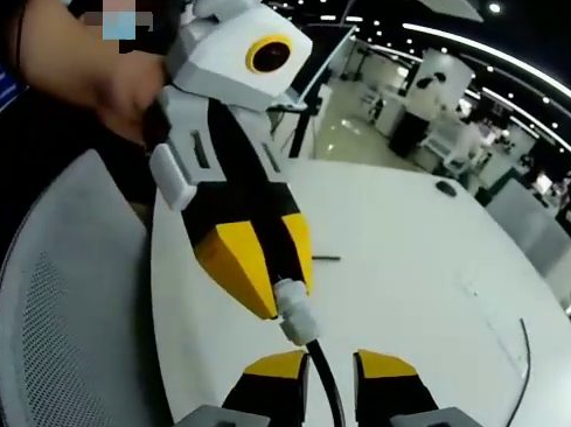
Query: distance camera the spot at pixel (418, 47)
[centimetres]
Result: 423.3 cm
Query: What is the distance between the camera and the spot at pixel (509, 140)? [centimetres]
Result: 351.6 cm
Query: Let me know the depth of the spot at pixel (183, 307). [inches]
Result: 11.1 in
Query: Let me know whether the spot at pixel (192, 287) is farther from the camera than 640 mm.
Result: No
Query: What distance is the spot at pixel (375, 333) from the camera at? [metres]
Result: 0.309 m
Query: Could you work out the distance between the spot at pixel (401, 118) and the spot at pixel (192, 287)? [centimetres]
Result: 390.4 cm
